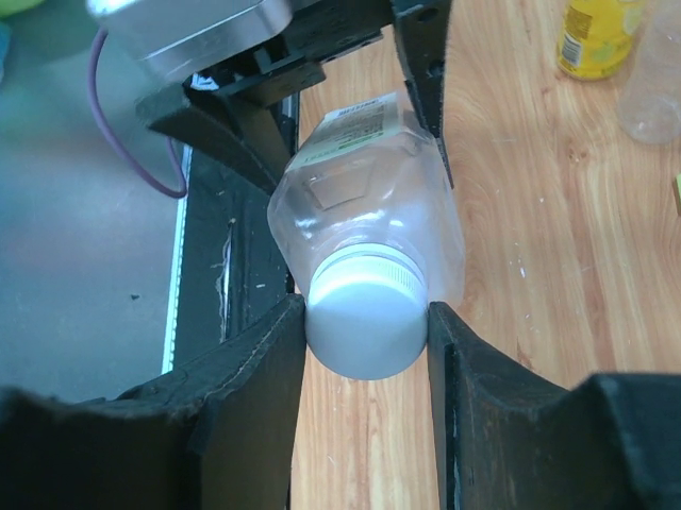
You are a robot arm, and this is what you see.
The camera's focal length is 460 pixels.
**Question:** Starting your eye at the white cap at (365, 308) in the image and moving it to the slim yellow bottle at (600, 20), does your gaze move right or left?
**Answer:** Right

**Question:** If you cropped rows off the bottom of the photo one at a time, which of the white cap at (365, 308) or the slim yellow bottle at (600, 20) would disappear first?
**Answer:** The white cap

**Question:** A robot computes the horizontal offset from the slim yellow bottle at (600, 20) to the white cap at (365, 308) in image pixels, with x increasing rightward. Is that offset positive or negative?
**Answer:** Negative

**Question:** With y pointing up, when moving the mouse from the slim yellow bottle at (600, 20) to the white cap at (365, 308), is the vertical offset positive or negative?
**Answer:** Negative

